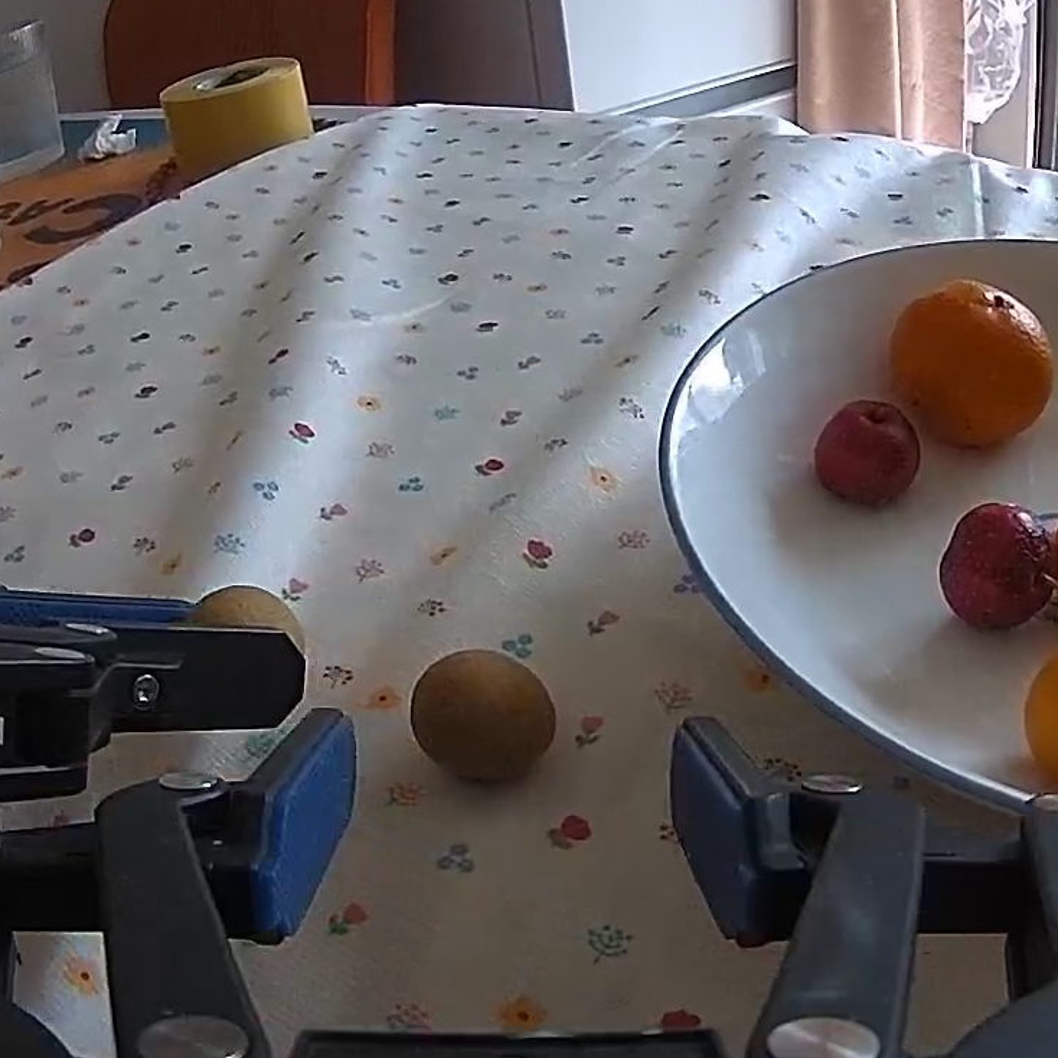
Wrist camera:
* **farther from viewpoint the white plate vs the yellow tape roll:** the yellow tape roll
